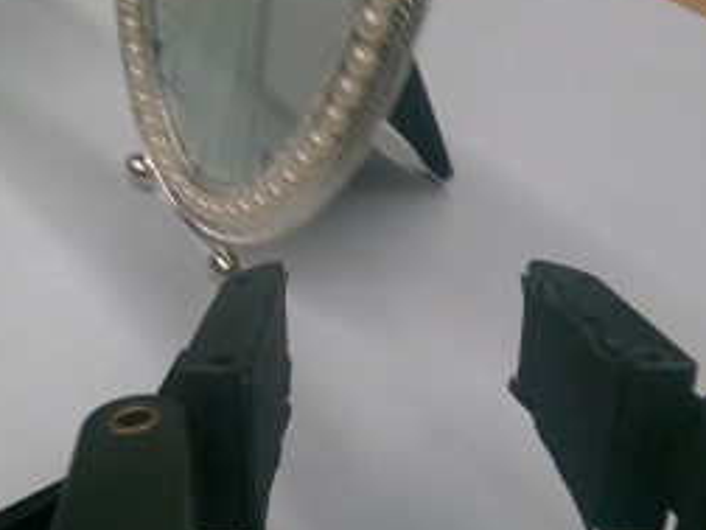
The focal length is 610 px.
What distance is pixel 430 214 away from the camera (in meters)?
0.234

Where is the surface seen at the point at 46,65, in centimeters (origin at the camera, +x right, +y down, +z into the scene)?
(-13.1, -8.5, 26.0)

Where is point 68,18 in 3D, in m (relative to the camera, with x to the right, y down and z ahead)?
(-0.134, -0.116, 0.287)

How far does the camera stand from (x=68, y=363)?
174 millimetres

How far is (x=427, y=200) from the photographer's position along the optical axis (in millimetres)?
240

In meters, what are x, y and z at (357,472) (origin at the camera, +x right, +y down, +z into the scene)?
(0.001, 0.057, 0.166)

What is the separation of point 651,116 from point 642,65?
4.7 cm

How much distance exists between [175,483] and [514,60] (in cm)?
30.2

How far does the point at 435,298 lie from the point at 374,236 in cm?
3.3

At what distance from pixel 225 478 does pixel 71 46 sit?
0.260 meters

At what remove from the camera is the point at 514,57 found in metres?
0.315

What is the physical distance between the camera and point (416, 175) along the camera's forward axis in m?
0.247

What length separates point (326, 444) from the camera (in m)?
0.170

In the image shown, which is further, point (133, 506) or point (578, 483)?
point (578, 483)

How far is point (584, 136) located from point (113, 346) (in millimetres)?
221

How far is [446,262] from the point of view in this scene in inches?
8.67

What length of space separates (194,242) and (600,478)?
0.536 ft

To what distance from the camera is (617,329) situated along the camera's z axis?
0.078 m

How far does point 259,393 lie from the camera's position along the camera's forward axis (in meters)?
0.075

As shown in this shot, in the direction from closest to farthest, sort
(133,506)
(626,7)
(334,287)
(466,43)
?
(133,506) → (334,287) → (466,43) → (626,7)

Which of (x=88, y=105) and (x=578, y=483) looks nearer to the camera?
(x=578, y=483)

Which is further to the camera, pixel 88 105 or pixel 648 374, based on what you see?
pixel 88 105

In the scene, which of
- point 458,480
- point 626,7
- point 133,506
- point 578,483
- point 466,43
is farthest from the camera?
point 626,7
